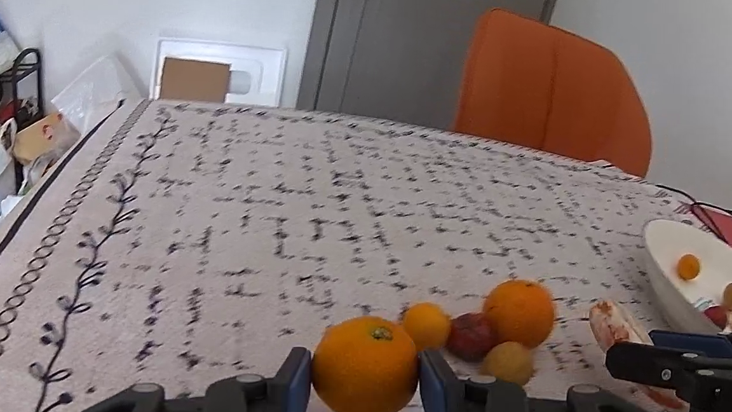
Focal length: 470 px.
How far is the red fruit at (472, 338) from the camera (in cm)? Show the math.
Real size ≈ 2.5 cm
Endpoints: (453, 319), (487, 353)
Size in the image = √((487 - 453)² + (353 - 319)²) = 48 px
Distance = focal length · real size / size in the image = 470 · 2.5 / 48 = 24.5 cm
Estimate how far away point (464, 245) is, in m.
0.327
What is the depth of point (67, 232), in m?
0.242
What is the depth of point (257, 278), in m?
0.250
